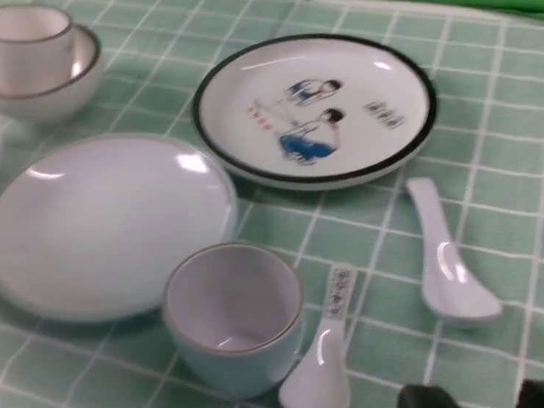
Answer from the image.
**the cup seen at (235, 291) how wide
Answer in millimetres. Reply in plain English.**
To grasp the cup seen at (235, 291), the gripper must open about 76 mm.

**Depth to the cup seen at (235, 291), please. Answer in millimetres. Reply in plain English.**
The distance from the camera to the cup seen at (235, 291) comes out to 385 mm.

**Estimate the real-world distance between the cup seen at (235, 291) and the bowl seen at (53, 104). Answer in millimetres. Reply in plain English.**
Straight-line distance, the cup seen at (235, 291) to the bowl seen at (53, 104): 244 mm.

